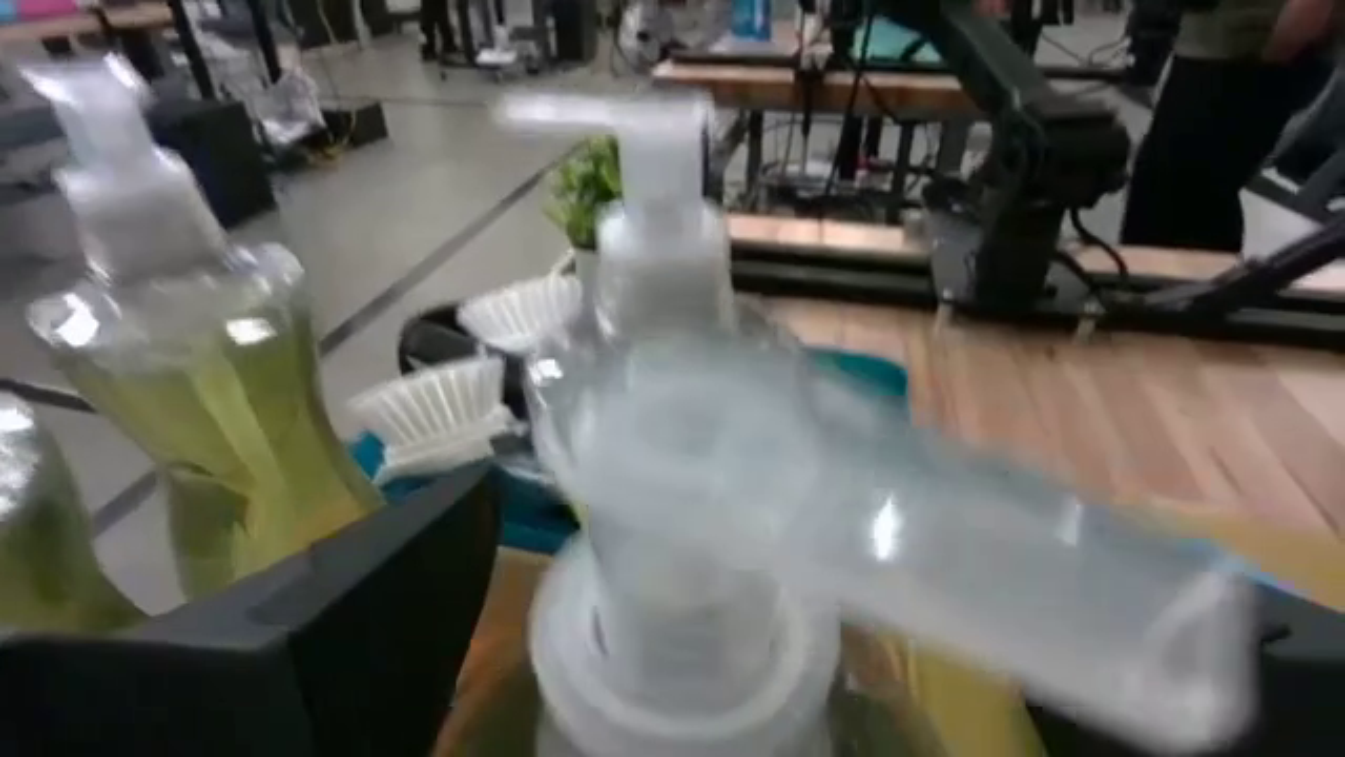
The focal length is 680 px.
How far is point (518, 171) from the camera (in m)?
3.702
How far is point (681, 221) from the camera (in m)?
0.127
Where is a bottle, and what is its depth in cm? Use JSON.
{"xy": [175, 333], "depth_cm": 17.0}
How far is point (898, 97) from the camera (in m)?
1.397
